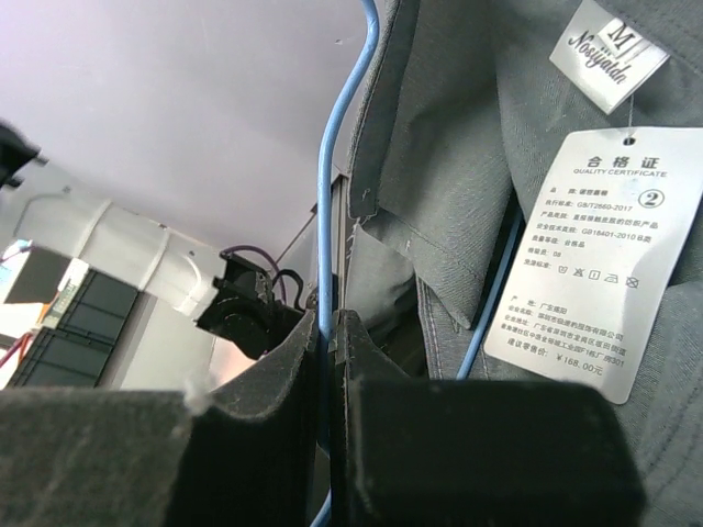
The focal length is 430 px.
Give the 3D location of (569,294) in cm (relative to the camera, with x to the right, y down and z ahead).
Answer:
(7.2, 0.9, 14.3)

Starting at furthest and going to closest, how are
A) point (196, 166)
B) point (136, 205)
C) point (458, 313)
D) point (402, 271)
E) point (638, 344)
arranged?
point (136, 205), point (196, 166), point (402, 271), point (458, 313), point (638, 344)

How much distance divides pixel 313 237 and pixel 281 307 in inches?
9.56

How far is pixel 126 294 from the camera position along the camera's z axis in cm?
253.0

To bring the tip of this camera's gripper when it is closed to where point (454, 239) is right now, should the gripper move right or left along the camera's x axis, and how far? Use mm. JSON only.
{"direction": "right", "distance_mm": 52}

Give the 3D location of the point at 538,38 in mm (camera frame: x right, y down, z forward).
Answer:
(76, -93, 174)

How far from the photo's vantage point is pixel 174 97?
2.011ft

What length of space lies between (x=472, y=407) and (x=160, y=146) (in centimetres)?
73.8

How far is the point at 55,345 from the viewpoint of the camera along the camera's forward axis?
6.935 ft

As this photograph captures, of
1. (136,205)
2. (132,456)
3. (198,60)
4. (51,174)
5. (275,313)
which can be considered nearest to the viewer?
(132,456)

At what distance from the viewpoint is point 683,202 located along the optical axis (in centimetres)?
12.7

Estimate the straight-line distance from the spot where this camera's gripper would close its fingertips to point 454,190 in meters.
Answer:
0.085

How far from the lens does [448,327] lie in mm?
191

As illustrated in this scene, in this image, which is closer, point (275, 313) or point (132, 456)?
point (132, 456)

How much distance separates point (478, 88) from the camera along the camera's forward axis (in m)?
0.195

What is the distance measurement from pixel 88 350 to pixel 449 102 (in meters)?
2.483

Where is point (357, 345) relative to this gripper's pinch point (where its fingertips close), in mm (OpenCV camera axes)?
(9, 2, -45)

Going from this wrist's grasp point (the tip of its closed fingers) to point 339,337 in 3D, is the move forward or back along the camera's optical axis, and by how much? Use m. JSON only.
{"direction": "back", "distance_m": 0.033}

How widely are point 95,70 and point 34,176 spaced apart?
0.994ft

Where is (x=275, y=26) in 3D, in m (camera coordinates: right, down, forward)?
(-0.098, -0.306, 0.544)

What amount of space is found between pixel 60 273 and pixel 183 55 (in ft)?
7.432

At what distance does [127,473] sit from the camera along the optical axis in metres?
0.030

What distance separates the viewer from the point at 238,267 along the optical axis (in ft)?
1.522

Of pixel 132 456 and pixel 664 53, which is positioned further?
pixel 664 53

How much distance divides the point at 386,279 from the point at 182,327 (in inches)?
102.00

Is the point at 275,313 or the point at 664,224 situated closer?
the point at 664,224

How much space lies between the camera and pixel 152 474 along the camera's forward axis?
30 mm
